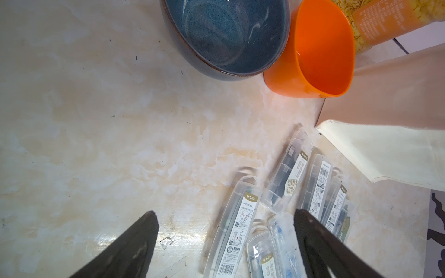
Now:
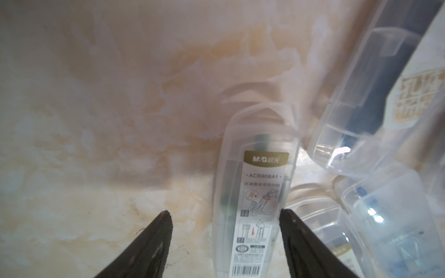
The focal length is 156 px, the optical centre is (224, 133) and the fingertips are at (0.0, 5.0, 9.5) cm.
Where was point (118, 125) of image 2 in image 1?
[191, 167]
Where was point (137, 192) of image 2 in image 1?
[179, 207]
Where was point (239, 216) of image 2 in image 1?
[234, 226]
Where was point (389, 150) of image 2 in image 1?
[285, 204]
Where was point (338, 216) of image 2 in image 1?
[269, 236]
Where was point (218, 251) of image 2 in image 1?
[217, 250]
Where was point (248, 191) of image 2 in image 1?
[241, 211]
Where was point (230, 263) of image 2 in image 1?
[221, 261]
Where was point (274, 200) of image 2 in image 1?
[249, 218]
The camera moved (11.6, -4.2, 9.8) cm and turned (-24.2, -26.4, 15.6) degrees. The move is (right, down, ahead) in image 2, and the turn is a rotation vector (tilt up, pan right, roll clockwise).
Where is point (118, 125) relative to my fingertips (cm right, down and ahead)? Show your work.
Match in image 1: (191, 167)
Lens distortion: small
Without the rotation = (191, 167) rotated by (24.2, 26.4, -15.6) degrees = (266, 97)
Parallax in x = 266 − 118 = 148 px
Pixels from centre = 266 − 224 = 42 px
Depth = (focal length × move right − pixels from centre × move ahead) / parallax = (156 × 11.6 − 42 × 9.8) / 148 = (1809.6 − 411.6) / 148 = 1398 / 148 = 9.4 cm
Right of the camera = (x − centre x) × depth / focal length = (118 − 224) × 9.4 / 156 = -6.4 cm
Down from the camera = (y − centre y) × depth / focal length = (125 − 133) × 9.4 / 156 = -0.5 cm
Offset = (right, down, depth) − fingertips = (-6.4, -0.5, 9.4) − (0.0, 5.0, 9.5) = (-6.4, -5.5, -0.1) cm
If I closed now, would that point be between the fingertips? no
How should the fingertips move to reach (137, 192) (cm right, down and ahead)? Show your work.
Match in image 1: (179, 207)
Lens distortion: small
Without the rotation = (179, 207) rotated by (24.2, 26.4, -15.6) degrees = (264, 135)
Parallax in x = 264 − 137 = 127 px
Pixels from centre = 264 − 224 = 40 px
Depth = (focal length × move right − pixels from centre × move ahead) / parallax = (156 × 11.6 − 40 × 9.8) / 127 = (1809.6 − 392) / 127 = 1417.6 / 127 = 11.2 cm
Right of the camera ≈ -6.3 cm
Down from the camera ≈ 4.0 cm
Offset = (right, down, depth) − fingertips = (-6.3, 4.0, 11.2) − (0.0, 5.0, 9.5) = (-6.3, -1.0, 1.7) cm
If I closed now, would that point be between the fingertips? no
